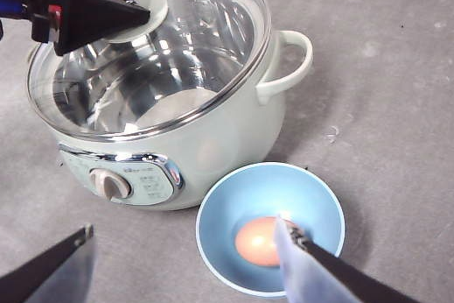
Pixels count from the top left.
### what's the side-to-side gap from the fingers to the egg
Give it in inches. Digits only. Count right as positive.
2.3

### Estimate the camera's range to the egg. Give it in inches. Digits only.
13.3

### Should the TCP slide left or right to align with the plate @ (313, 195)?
right

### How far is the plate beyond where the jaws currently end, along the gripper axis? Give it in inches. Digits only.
7.8

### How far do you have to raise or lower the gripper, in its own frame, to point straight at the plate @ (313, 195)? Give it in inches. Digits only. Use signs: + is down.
3.3

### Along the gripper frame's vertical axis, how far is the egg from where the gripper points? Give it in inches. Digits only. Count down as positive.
4.6

